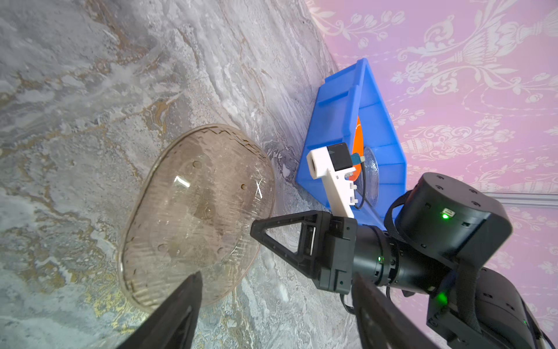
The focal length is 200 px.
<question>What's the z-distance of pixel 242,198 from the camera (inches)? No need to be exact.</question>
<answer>9 inches</answer>
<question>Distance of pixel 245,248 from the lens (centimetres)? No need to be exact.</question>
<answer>23 centimetres</answer>
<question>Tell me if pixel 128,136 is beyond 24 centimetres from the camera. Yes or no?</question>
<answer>No</answer>
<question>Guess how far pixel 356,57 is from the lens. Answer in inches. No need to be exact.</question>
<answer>19 inches</answer>
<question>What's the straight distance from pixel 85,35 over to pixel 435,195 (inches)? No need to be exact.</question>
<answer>12 inches</answer>
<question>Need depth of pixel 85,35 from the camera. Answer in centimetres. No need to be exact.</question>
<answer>16 centimetres</answer>
